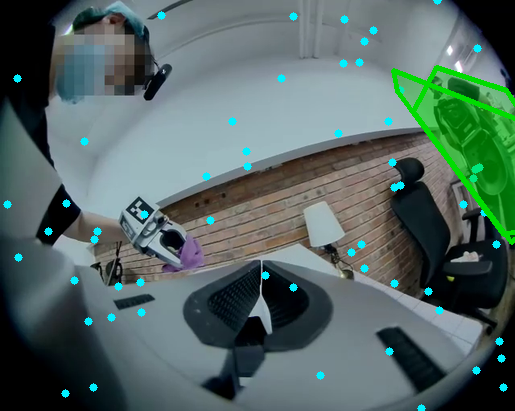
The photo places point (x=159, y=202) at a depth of sixty-three centimetres.
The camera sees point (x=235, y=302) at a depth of seven centimetres.
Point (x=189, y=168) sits sixty-four centimetres from the camera.
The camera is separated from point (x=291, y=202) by sixty-six centimetres.
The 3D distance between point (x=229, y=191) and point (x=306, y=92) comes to ninety-three centimetres.
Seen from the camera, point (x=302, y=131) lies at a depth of sixty-one centimetres.
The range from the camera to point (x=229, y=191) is seventy-three centimetres.
